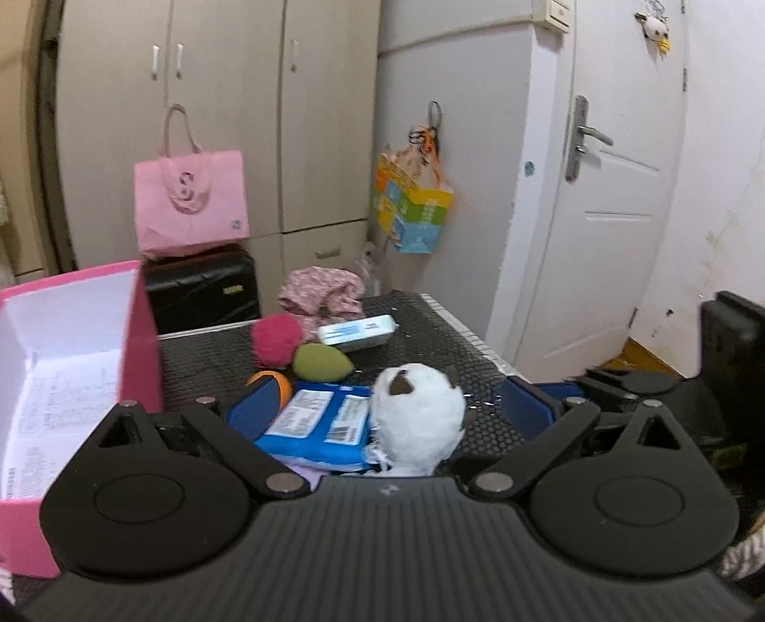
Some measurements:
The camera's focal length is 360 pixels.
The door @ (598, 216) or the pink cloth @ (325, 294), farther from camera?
The door.
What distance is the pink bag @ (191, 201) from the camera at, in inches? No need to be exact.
33in.
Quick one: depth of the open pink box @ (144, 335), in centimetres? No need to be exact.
28cm.
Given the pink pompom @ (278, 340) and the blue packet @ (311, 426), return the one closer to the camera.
The blue packet.
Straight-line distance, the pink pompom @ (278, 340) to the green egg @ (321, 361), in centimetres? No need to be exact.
6cm.
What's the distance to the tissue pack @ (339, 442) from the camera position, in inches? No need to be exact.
9in.
